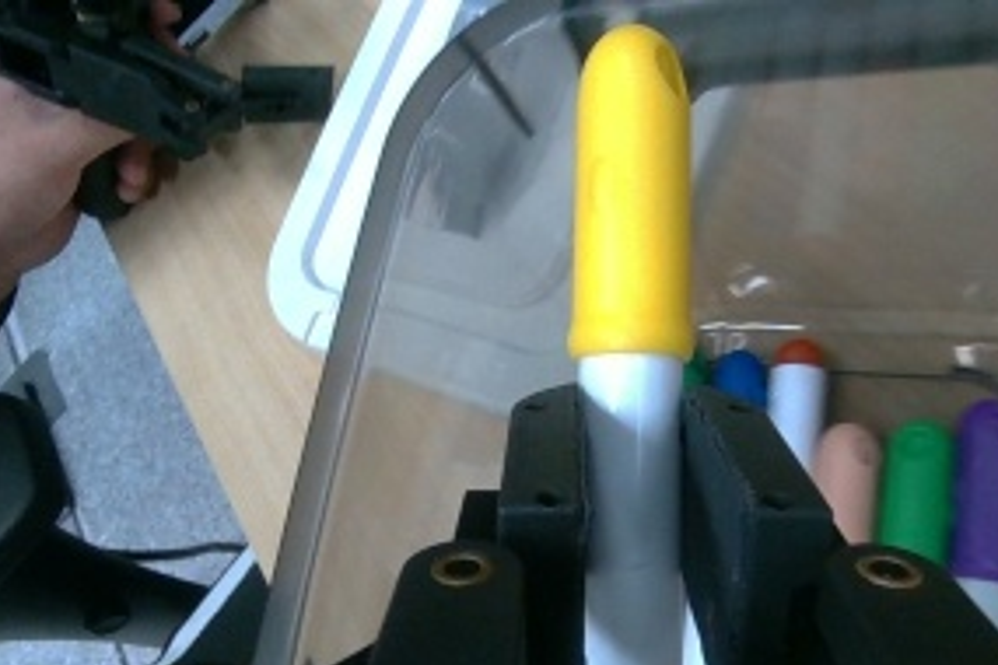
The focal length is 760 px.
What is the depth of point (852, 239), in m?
0.221
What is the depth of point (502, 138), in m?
0.163
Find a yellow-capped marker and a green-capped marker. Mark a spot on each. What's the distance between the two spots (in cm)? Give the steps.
Yellow-capped marker: pixel (632, 225), depth ≈ 10.4 cm
Green-capped marker: pixel (915, 509), depth ≈ 19.7 cm
Gap in the image plane ≈ 9.7 cm
Depth gap = 19.7 - 10.4 = 9.3 cm
Distance = √(gap in the image plane² + depth gap²) = √(9.7² + 9.3²) = 13.4 cm
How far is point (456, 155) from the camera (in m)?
0.159
